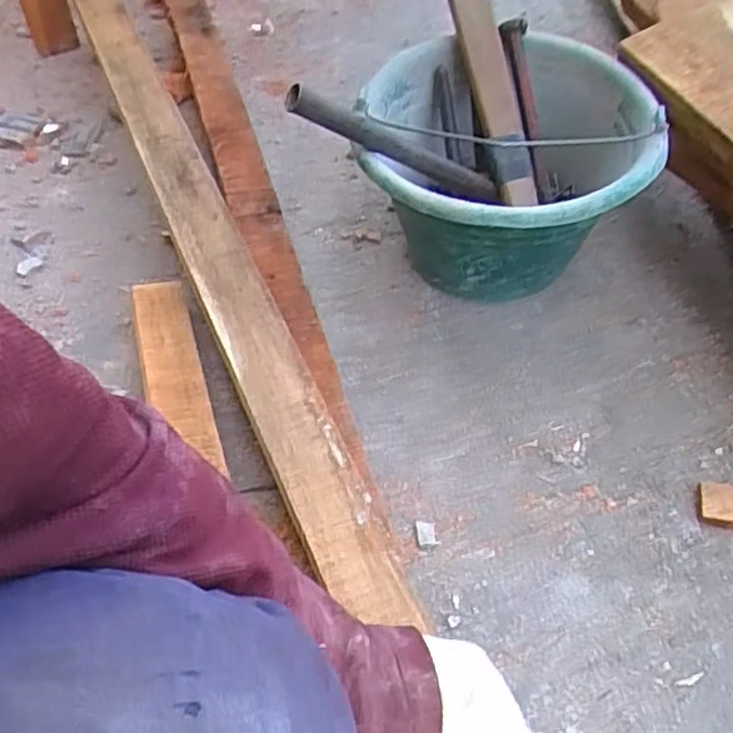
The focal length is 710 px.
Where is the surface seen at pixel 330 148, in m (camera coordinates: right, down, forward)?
(-0.043, -0.264, 0.859)

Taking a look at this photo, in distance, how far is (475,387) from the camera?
0.65 m

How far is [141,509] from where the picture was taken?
0.26 m

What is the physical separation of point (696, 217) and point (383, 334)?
0.36 metres

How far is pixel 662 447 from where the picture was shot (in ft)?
1.97

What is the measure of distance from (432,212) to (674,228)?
32.2 cm

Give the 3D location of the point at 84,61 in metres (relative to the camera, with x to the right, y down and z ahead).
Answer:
(-0.402, -0.434, 1.012)

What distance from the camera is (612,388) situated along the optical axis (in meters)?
0.64

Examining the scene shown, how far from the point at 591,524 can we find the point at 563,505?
2.5cm

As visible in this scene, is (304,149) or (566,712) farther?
(304,149)

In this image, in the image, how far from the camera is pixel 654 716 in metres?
0.48

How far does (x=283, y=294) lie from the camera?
2.182 ft

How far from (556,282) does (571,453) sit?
19.0cm

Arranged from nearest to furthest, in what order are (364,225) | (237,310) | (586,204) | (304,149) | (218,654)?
1. (218,654)
2. (586,204)
3. (237,310)
4. (364,225)
5. (304,149)

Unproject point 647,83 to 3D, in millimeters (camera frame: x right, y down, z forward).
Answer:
(251, -254, 636)

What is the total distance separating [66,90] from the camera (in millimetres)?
996

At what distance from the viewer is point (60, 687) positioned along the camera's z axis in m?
0.19

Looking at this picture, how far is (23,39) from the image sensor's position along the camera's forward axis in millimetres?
1051

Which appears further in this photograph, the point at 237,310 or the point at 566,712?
the point at 237,310

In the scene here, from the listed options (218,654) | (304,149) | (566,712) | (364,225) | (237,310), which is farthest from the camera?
(304,149)

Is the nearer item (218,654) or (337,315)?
(218,654)

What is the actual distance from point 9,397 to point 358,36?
3.115 feet

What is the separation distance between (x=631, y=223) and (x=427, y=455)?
360 millimetres
